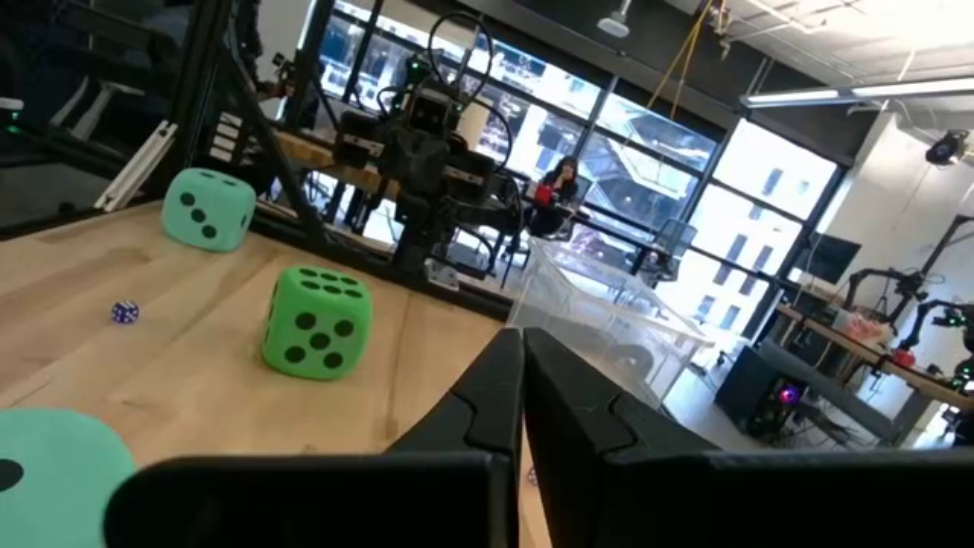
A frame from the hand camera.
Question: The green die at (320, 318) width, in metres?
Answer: Roughly 0.082 metres

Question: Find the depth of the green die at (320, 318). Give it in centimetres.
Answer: Roughly 41.7 centimetres

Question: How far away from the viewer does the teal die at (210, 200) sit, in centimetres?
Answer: Roughly 57.9 centimetres

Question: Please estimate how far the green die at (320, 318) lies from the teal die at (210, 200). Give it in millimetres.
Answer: Roughly 274 millimetres

